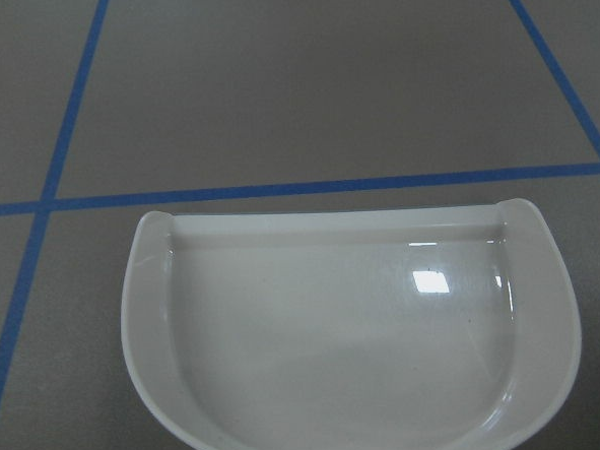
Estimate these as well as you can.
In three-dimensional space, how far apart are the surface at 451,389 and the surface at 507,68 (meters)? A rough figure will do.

About 0.28 m apart.

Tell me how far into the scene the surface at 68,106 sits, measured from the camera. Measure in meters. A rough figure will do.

Roughly 0.38 m.

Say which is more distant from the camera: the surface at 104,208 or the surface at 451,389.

I'd go with the surface at 104,208.

